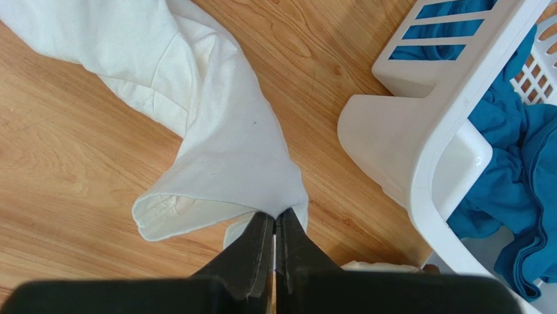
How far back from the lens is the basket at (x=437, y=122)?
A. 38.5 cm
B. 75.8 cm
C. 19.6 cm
C.
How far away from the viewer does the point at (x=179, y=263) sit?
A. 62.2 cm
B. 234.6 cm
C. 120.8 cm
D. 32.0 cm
D.
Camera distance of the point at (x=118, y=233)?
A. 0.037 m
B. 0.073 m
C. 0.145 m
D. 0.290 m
D.
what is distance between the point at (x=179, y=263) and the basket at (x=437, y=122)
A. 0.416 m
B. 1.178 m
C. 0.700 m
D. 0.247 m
D.
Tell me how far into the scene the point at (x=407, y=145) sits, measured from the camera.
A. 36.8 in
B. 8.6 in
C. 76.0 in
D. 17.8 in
B.
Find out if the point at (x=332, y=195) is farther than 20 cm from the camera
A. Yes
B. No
A.
